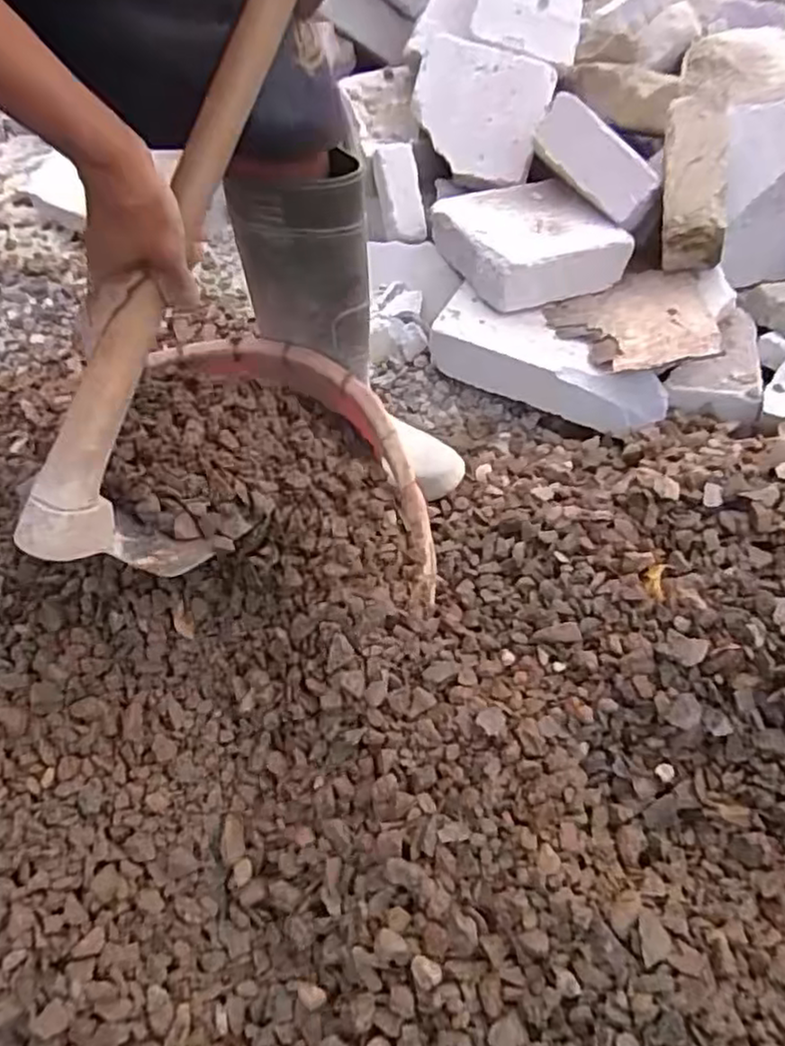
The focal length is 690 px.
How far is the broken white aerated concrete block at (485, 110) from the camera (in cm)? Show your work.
Edge pixels: (504, 50), (462, 182)
Actual size ≈ 20.7 cm
Size in pixels = √((504 − 462)² + (182 − 50)²) = 139 px
Depth = focal length × actual size / size in pixels = 690 × 20.7 / 139 = 102.8 cm
